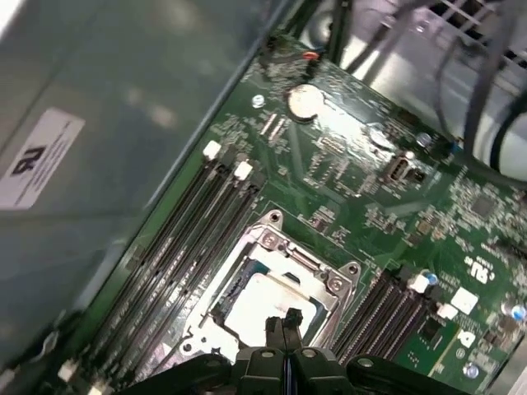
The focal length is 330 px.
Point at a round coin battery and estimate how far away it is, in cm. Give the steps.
Pixel: (302, 101)
Opposite edges: (286, 103), (324, 103)
Apparent size = 324 − 286 = 38 px
Physical size ≈ 2.2 cm
Distance from the camera = focal length × physical size ÷ apparent size = 330 × 2.2 ÷ 38 = 19.1 cm
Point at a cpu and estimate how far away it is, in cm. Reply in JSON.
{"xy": [261, 300], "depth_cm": 18.9}
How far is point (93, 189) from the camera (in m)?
0.123
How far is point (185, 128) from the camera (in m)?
0.174
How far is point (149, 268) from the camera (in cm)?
19.6
